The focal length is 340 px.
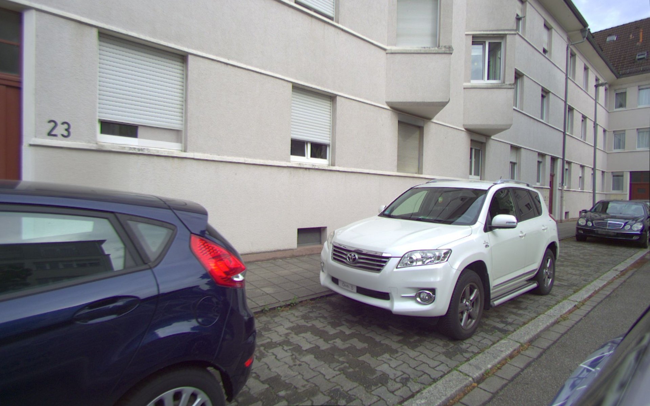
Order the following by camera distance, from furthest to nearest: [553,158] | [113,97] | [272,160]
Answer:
1. [553,158]
2. [272,160]
3. [113,97]

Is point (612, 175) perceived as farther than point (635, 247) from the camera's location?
Yes

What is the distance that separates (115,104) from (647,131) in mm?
32959

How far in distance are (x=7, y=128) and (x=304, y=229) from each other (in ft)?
15.9

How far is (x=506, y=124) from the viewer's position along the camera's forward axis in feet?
35.9

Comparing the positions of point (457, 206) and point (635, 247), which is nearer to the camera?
point (457, 206)

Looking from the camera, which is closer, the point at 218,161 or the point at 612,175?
the point at 218,161

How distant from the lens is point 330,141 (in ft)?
24.7

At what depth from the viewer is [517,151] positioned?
46.9 feet

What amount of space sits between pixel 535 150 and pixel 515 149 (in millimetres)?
1890

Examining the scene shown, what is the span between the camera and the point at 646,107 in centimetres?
2399

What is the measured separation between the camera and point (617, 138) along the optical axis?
25389 millimetres

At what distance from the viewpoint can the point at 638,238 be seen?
1019 cm

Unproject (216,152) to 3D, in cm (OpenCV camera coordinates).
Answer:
(-177, -76, 570)

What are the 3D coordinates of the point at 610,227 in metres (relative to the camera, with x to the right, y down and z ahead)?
(9.10, 0.84, 10.53)

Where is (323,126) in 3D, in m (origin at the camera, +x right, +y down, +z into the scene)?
(0.07, -1.54, 7.36)

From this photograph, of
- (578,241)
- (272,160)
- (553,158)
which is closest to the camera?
(272,160)

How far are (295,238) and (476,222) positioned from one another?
3.77 meters

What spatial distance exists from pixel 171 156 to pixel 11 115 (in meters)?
1.87

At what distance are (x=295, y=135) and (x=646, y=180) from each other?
2949 centimetres

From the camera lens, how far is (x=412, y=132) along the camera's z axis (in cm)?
945

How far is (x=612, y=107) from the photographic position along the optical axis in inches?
1001

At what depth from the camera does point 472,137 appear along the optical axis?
11528 millimetres
